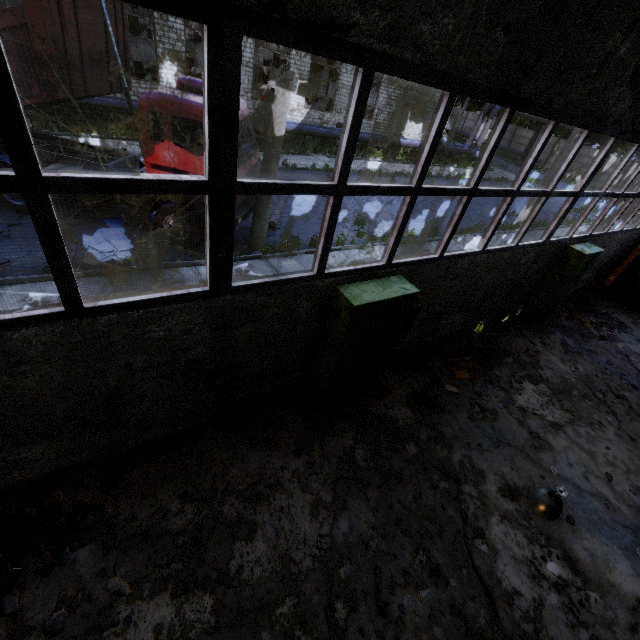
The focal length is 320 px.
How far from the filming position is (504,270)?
24.6ft

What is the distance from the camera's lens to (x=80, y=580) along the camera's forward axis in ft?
11.6

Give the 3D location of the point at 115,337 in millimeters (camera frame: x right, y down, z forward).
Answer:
(-2123, 182, 3322)

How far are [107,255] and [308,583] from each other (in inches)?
338

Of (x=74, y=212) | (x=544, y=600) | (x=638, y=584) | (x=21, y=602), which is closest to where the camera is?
(x=21, y=602)

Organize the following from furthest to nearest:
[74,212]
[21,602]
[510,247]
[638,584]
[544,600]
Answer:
1. [74,212]
2. [510,247]
3. [638,584]
4. [544,600]
5. [21,602]

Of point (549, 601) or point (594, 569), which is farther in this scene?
point (594, 569)

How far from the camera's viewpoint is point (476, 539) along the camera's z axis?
15.6 feet

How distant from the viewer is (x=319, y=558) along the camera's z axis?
4.16m

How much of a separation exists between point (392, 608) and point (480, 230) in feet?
55.0

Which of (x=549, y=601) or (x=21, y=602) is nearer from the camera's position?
(x=21, y=602)

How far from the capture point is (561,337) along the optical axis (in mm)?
9766

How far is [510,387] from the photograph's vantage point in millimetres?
7516

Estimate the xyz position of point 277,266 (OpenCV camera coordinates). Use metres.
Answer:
(-1.28, -1.61, 9.64)

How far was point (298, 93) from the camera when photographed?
2491 centimetres

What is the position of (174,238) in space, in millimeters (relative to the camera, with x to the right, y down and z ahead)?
(-4138, -2318, 9102)

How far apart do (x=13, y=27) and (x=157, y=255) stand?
4.93 meters

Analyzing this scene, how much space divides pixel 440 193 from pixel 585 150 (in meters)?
49.3

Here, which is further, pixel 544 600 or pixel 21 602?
pixel 544 600

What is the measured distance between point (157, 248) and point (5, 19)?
16.5 feet

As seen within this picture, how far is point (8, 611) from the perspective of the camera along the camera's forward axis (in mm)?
3254

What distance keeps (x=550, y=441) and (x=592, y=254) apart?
5566 mm

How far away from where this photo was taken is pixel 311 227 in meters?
12.5
